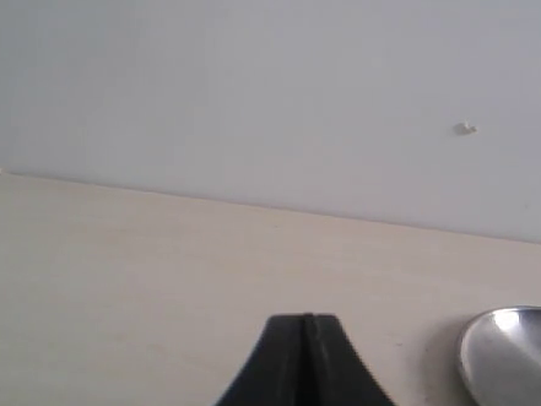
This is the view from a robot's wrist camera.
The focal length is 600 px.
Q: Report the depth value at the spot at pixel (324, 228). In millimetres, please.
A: 679 mm
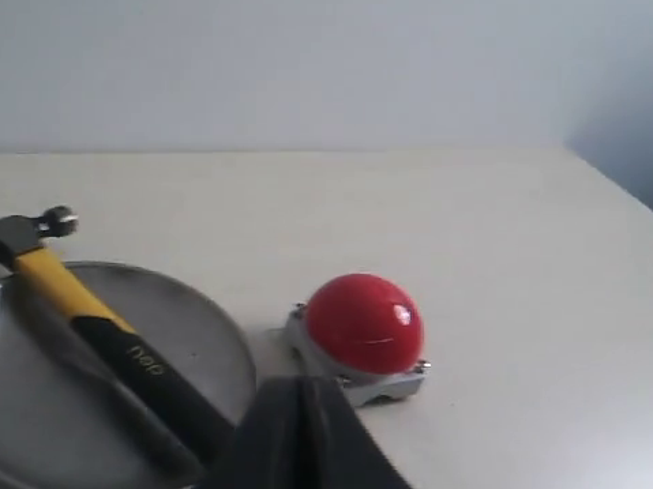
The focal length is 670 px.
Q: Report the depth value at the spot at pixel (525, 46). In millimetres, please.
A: 864 mm
